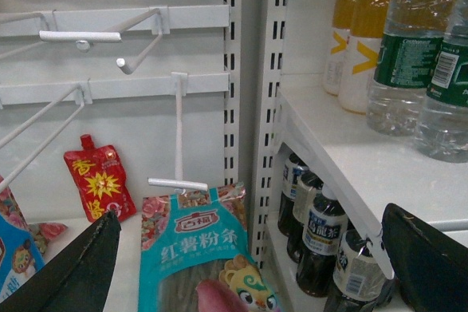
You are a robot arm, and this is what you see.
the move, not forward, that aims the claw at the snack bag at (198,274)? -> Left: 3.7 centimeters; down: 30.2 centimeters.
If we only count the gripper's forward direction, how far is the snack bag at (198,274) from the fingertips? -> Approx. 22.5 centimeters.
